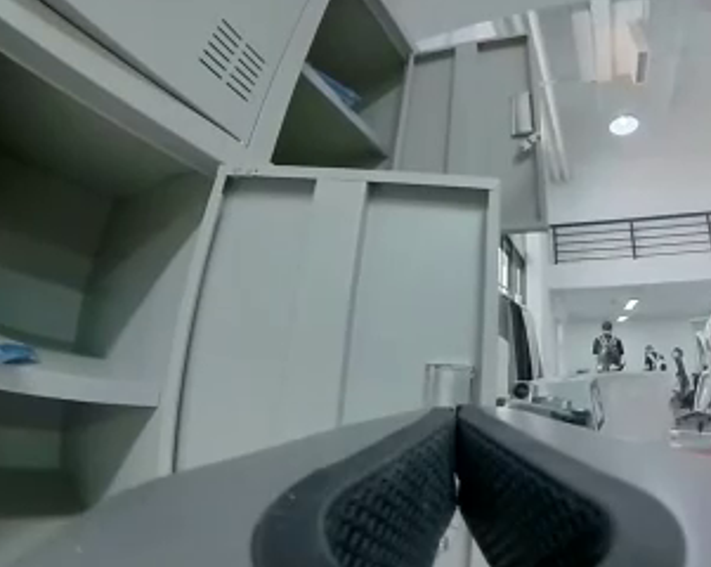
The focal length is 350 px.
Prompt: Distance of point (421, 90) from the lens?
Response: It's about 62.9 centimeters away.

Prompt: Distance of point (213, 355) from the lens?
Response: It's about 30.8 centimeters away.

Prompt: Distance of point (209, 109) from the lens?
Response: It's about 31.4 centimeters away.

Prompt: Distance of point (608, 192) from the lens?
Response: It's about 473.3 centimeters away.

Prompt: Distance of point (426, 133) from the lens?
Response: It's about 59.7 centimeters away.

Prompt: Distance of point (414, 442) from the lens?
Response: It's about 9.1 centimeters away.

